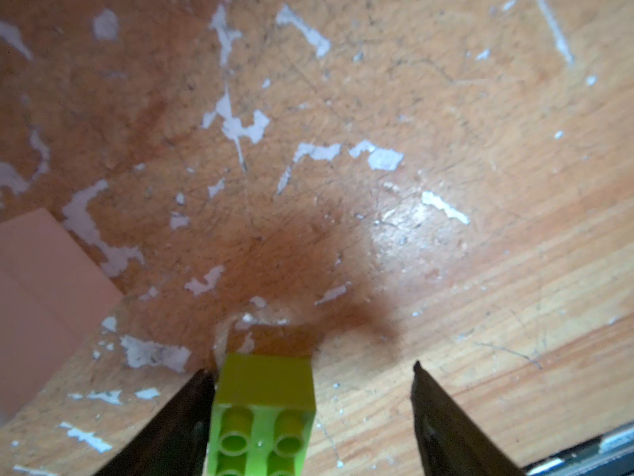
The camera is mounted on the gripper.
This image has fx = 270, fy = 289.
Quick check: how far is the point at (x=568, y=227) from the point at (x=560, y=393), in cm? 8 centimetres
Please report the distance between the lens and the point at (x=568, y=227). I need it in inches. 4 inches
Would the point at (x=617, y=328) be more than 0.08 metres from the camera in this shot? yes
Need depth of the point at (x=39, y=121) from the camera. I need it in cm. 6 centimetres
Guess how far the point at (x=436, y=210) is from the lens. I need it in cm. 9 centimetres
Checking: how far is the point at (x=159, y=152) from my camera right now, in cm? 7 centimetres
